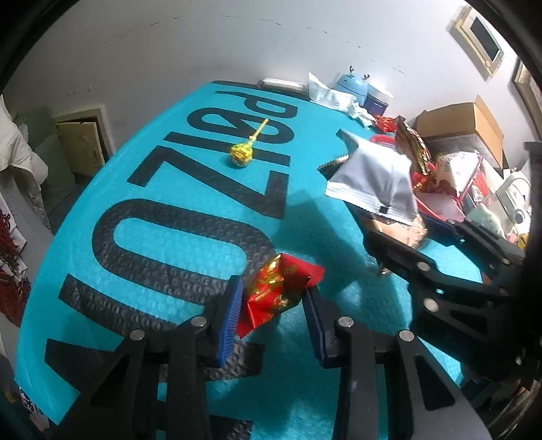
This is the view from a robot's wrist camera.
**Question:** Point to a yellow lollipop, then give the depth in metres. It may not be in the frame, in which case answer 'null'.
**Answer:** x=242, y=154, 0.216 m

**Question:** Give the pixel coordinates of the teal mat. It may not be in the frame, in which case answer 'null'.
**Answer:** x=169, y=237

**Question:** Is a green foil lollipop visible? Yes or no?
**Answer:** no

